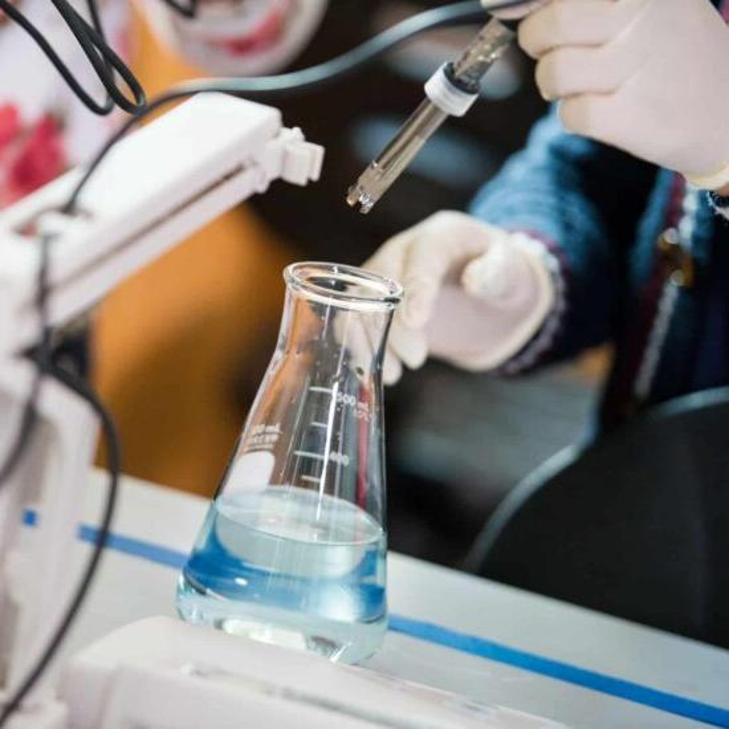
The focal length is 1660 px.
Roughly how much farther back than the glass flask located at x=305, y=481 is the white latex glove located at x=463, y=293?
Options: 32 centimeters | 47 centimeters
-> 32 centimeters
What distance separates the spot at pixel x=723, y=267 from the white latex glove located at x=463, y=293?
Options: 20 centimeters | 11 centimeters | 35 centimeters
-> 20 centimeters
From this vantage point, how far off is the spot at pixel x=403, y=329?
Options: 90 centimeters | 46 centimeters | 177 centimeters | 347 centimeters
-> 90 centimeters
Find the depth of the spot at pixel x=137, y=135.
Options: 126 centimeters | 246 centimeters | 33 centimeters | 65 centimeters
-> 65 centimeters
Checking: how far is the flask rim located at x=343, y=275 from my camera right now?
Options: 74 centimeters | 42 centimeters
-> 74 centimeters
